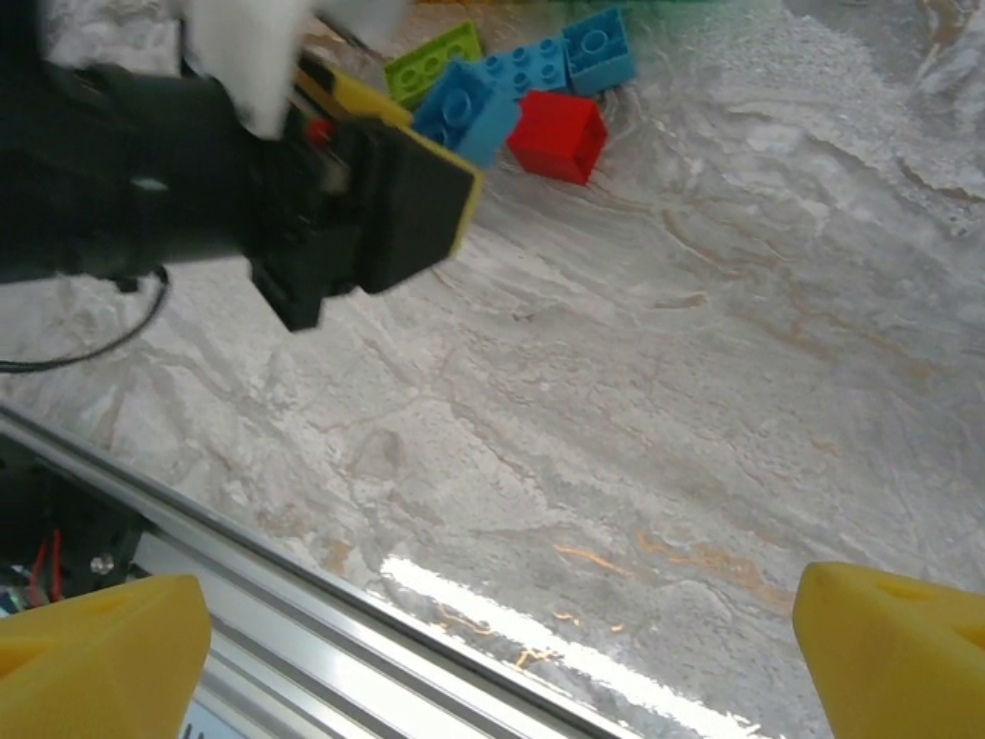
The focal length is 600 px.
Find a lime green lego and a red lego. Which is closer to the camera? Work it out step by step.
Lime green lego: pixel (411, 73), depth ≈ 37.1 cm
Red lego: pixel (556, 142), depth ≈ 30.0 cm
Depths: 30.0 < 37.1
Closer: red lego
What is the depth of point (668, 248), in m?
0.301
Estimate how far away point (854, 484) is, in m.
0.252
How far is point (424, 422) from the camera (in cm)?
33.4
